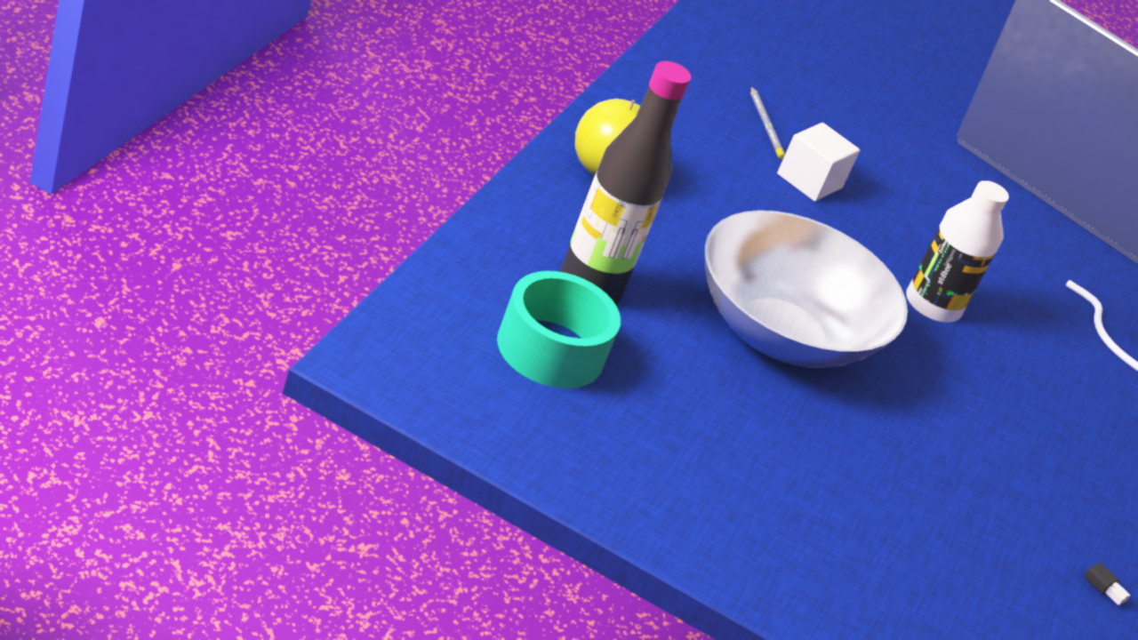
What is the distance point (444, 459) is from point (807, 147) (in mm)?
602

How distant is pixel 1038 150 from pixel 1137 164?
11.2 centimetres

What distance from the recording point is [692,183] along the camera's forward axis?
196.8cm

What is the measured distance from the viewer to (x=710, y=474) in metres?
1.65

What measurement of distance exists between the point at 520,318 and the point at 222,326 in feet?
3.29

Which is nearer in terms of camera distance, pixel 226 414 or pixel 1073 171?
pixel 1073 171

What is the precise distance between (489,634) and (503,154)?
3.165ft

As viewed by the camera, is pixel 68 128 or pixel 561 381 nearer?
pixel 561 381

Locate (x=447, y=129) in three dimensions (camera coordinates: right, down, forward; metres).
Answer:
(-0.184, -0.289, 3.063)

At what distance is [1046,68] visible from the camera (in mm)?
2060

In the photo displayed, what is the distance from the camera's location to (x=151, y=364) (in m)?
2.48

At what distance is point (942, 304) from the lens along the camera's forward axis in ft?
6.23

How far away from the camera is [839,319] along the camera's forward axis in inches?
72.70

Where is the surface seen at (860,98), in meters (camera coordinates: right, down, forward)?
(0.316, -0.240, 2.194)

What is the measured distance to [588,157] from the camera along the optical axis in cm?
189.3

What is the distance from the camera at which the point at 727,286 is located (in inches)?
72.02

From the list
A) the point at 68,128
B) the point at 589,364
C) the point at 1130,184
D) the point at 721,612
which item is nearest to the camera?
the point at 721,612

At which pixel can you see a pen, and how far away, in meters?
(767,124), 2.082 meters
